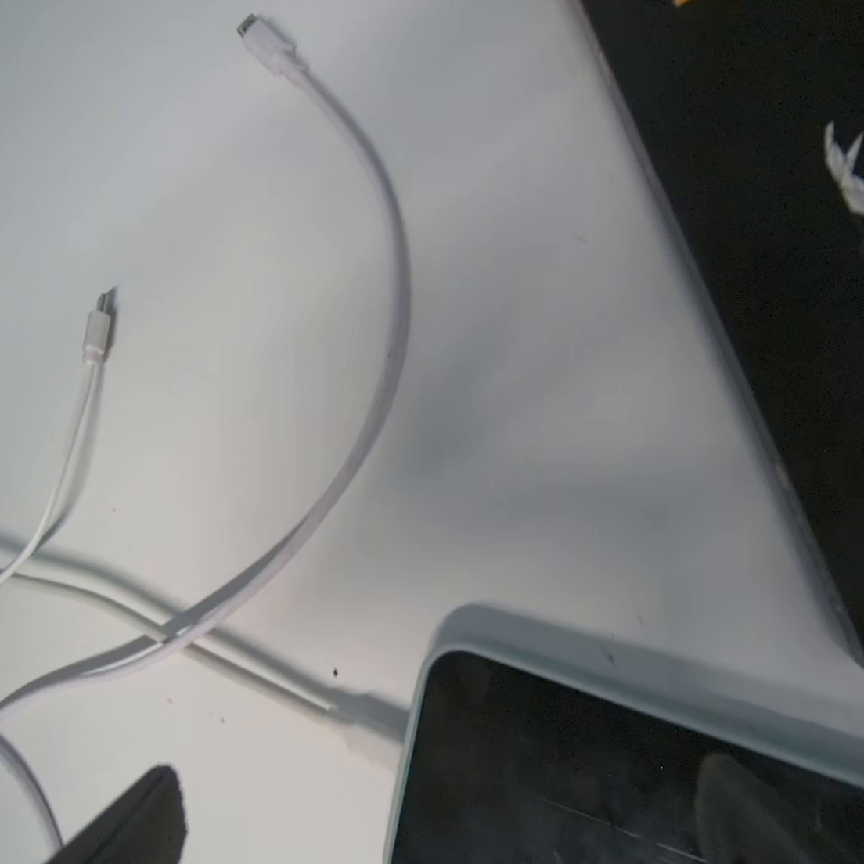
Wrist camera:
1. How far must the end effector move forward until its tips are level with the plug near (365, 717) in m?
The fingertips would draw even with the plug near (365, 717) after a forward move of 0.053 m.
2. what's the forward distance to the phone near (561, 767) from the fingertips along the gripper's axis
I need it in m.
Projected onto the approach axis, the distance from the fingertips to the phone near (561, 767) comes to 0.030 m.
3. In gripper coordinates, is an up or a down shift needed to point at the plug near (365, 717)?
In the tool frame, pointing straight at the plug near (365, 717) requires the gripper to move down.
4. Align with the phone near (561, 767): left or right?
With the gripper as reference, the phone near (561, 767) sits to the right.
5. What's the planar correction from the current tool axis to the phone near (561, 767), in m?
To center the phone near (561, 767) on the tool axis, the gripper moves 0.035 m to the right and 0.037 m down.
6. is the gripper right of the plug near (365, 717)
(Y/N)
Y
